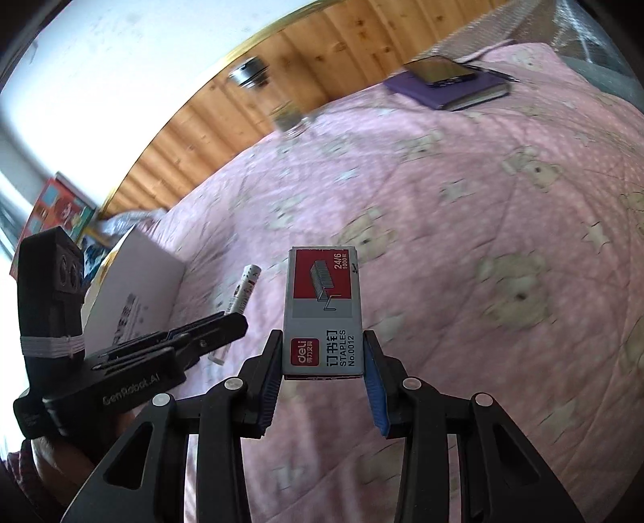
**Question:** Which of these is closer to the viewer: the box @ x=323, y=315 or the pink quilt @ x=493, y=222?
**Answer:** The box

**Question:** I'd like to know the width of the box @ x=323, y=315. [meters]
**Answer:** 0.036 m

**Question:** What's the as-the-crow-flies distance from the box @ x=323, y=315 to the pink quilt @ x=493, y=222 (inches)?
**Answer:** 5.5 in

